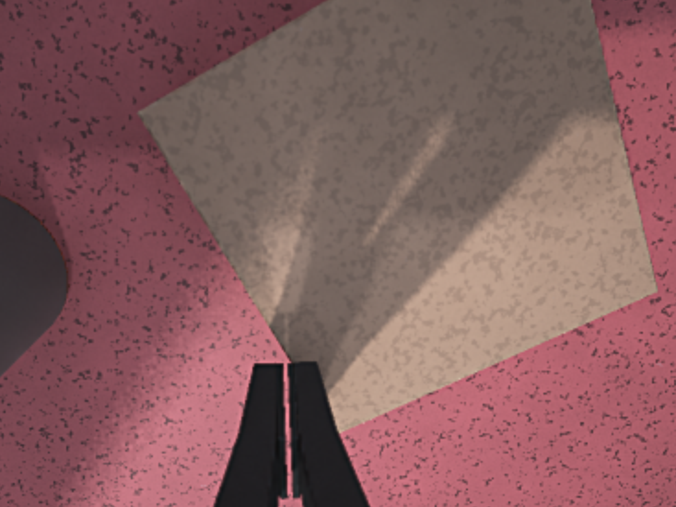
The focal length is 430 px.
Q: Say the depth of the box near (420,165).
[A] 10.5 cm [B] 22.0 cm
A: [A] 10.5 cm
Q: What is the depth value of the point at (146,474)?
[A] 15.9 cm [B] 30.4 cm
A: [A] 15.9 cm
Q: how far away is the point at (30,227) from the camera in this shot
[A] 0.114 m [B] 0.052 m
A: [A] 0.114 m
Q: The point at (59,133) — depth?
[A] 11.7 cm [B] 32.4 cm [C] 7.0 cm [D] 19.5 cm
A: [A] 11.7 cm
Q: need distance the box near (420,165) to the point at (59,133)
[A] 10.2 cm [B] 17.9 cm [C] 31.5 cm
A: [A] 10.2 cm
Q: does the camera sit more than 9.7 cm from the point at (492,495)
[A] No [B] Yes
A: [B] Yes
